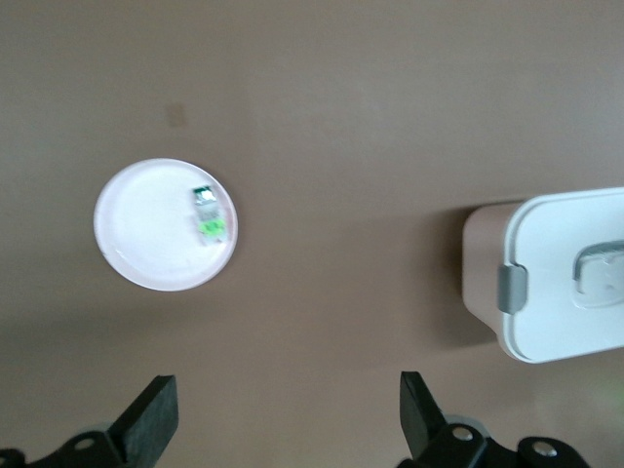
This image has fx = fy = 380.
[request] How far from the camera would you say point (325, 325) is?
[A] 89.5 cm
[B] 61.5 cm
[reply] B
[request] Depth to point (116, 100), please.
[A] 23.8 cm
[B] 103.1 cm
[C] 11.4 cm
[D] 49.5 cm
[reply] D
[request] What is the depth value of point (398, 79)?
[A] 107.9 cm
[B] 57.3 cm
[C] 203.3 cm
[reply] B
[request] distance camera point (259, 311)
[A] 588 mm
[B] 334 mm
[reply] A
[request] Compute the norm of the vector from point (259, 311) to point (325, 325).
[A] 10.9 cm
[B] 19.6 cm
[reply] A
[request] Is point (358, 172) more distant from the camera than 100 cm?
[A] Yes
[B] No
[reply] B
